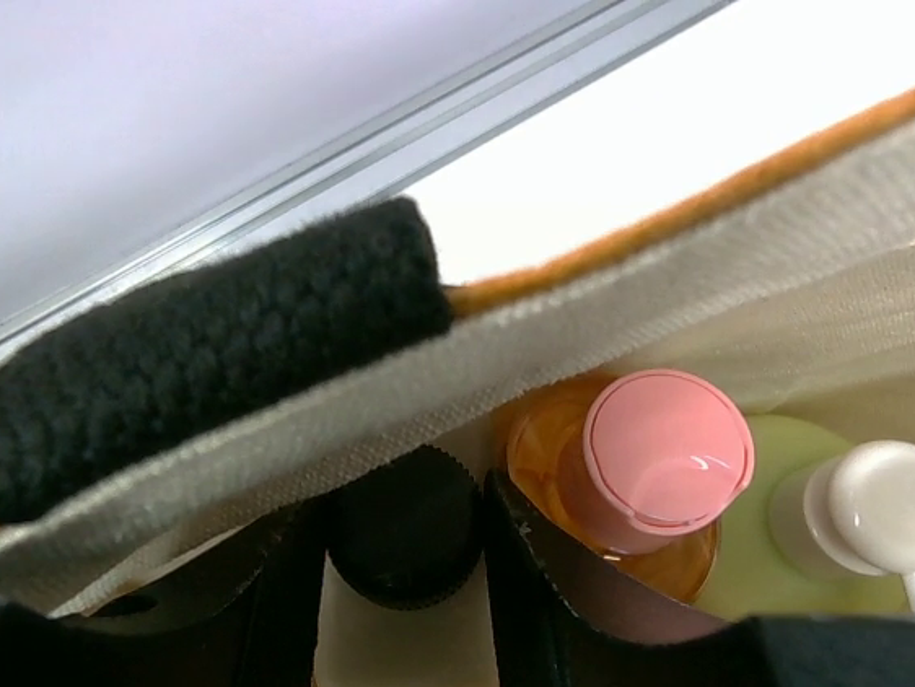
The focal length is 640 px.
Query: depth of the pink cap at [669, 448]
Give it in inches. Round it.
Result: Its depth is about 4 inches.
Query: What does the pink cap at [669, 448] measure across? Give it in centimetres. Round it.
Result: My estimate is 3 centimetres.
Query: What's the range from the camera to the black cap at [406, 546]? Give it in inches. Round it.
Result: Somewhere near 5 inches.
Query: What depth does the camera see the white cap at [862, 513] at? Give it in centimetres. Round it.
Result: Approximately 14 centimetres.
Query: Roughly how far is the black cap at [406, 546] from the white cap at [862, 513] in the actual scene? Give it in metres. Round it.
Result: Estimated: 0.10 metres.
